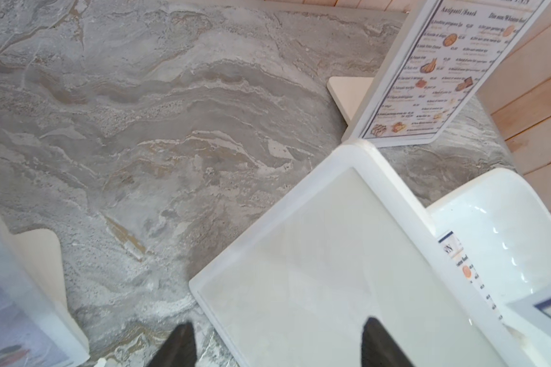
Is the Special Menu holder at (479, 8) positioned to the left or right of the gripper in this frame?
right
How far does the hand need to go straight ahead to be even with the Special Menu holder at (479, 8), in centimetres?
26.9
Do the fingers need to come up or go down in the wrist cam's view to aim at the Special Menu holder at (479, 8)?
up
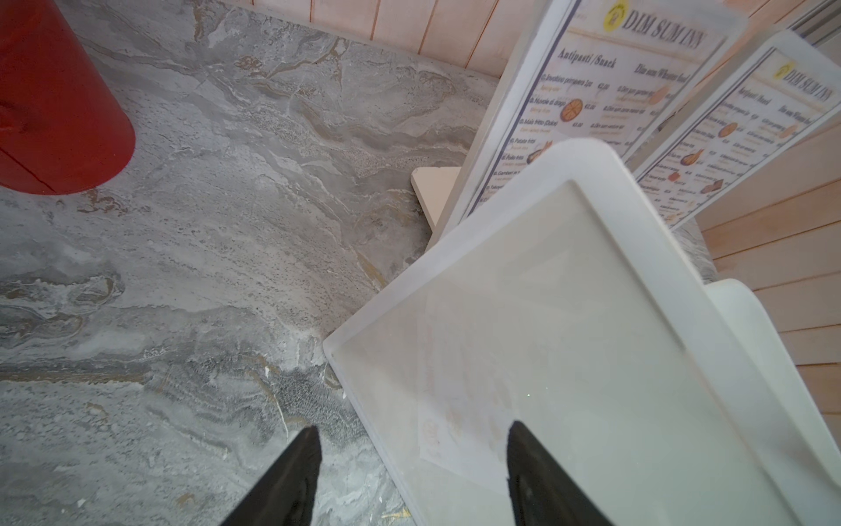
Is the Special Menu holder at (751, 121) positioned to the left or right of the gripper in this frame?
right
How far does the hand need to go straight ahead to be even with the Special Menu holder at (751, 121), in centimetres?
24.3
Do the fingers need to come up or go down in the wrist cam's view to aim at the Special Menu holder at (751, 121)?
up
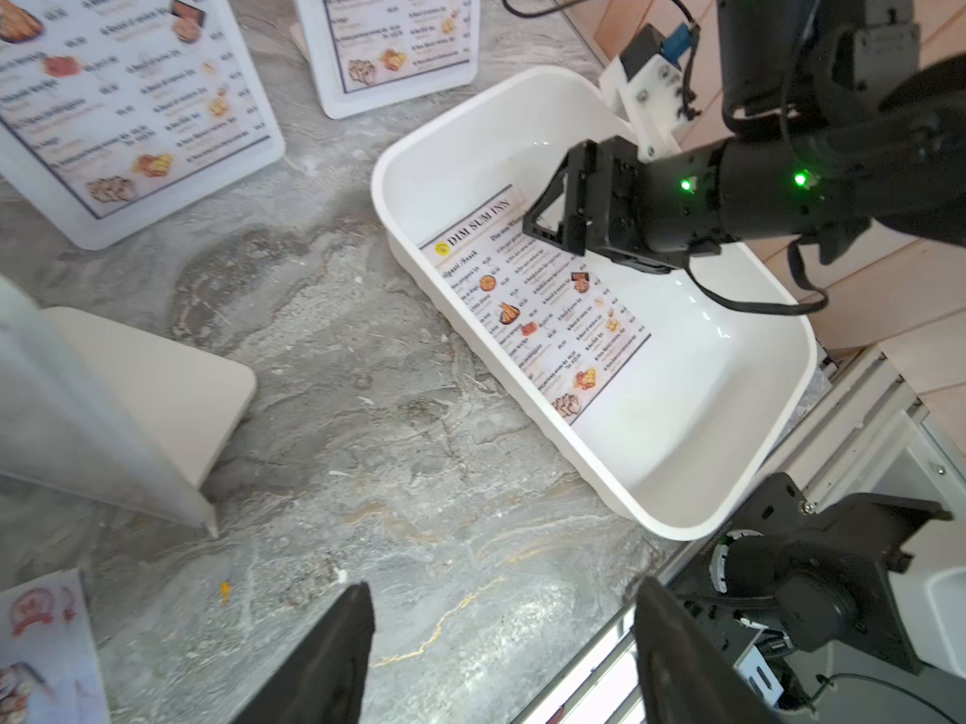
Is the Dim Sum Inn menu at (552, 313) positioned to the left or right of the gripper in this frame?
right
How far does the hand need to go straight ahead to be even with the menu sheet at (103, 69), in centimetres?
23.7
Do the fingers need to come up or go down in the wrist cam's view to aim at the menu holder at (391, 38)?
up
